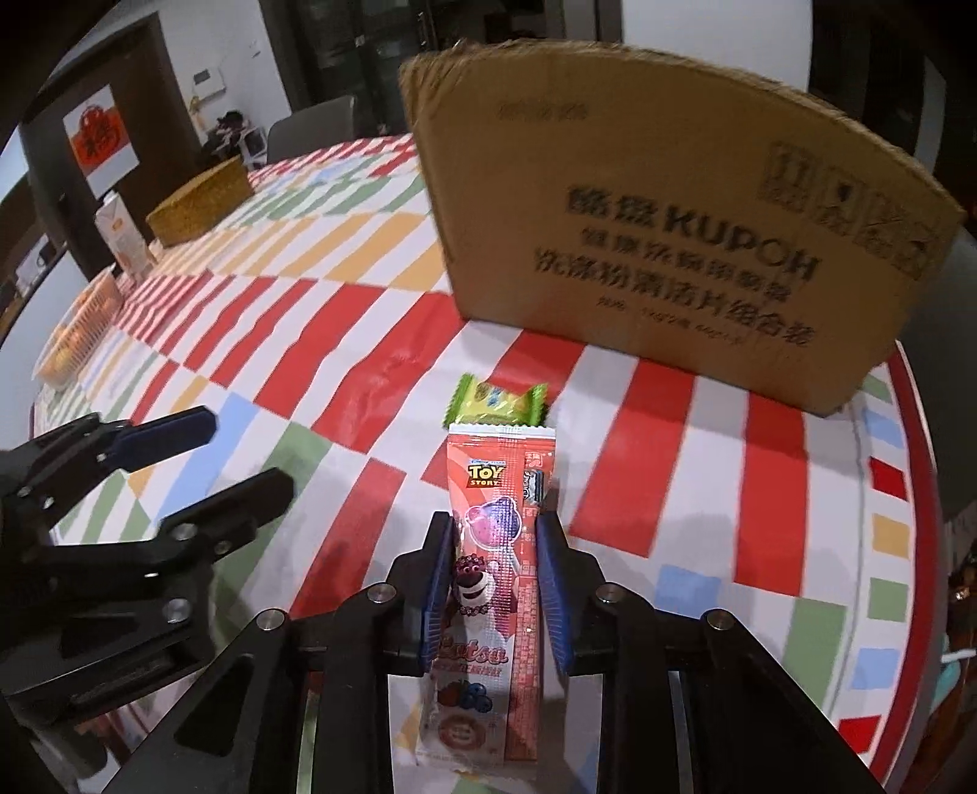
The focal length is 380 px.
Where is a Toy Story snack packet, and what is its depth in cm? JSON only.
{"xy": [495, 550], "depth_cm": 11.1}
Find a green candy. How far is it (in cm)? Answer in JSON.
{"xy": [498, 400], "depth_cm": 16.7}
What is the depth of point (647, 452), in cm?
16.0
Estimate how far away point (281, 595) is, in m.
0.140
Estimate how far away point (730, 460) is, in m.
0.151
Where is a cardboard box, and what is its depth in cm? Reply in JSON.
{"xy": [666, 245], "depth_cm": 12.3}
